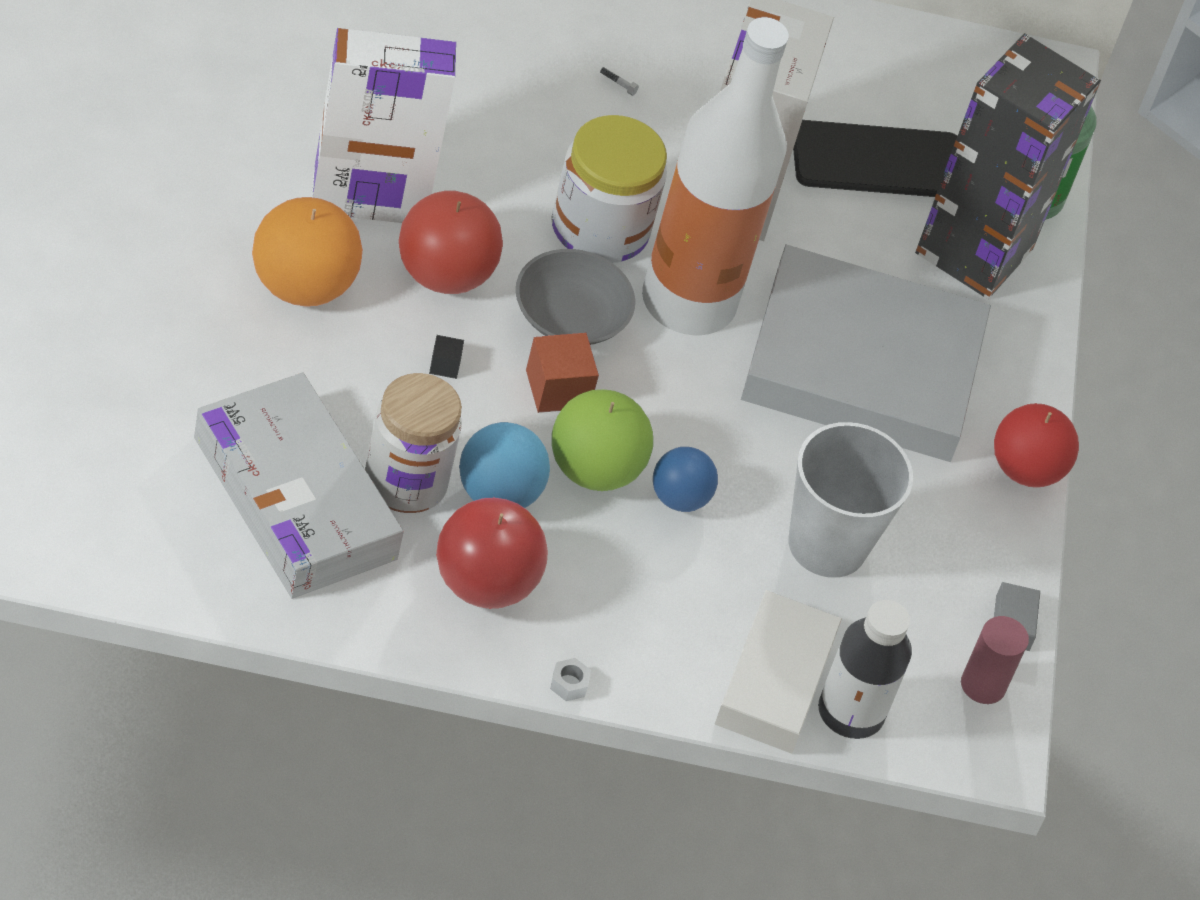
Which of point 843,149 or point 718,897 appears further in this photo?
point 718,897

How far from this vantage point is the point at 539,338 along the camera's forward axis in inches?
111.05

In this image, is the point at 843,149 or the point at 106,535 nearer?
the point at 106,535

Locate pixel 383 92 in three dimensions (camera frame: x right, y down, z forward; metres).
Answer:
(-0.162, -0.267, 2.802)

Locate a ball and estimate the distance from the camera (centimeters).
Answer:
(505, 464), 271.8 centimeters

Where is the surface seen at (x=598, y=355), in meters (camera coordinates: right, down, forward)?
(-0.001, -0.072, 2.874)

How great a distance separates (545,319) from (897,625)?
0.426 metres

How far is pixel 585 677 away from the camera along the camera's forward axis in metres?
2.675

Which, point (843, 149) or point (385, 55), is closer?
point (385, 55)

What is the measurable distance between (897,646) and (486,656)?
0.296m

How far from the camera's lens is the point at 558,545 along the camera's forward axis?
9.052 feet

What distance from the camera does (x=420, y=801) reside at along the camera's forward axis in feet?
11.852

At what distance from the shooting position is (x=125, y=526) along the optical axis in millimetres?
2704

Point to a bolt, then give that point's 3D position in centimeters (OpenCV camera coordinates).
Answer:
(621,81), at (1.7, -29.9, 304.2)

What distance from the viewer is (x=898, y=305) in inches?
114.64

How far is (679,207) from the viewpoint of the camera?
281.0 cm

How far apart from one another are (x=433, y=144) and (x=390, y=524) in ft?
1.061

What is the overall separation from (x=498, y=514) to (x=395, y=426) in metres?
0.097

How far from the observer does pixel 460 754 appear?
143.80 inches
